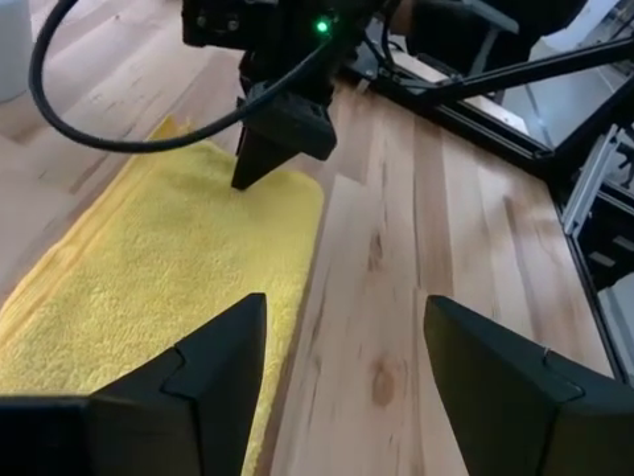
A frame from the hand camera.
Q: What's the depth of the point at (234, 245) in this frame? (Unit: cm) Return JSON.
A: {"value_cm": 32.2}
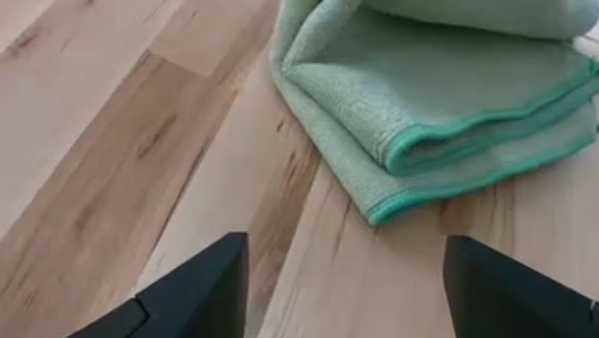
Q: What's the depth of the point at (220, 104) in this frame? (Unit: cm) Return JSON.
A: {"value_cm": 22.9}
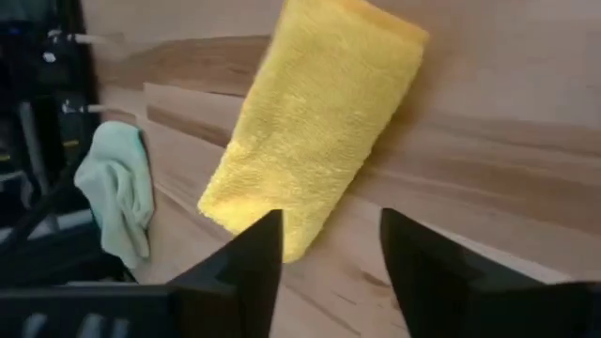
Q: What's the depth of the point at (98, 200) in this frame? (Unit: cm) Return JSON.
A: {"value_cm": 45.2}
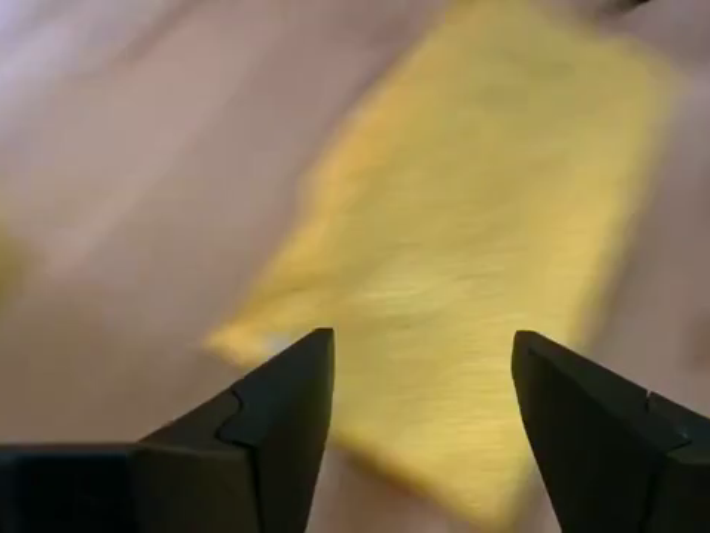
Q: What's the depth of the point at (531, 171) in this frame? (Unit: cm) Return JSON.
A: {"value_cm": 26.9}
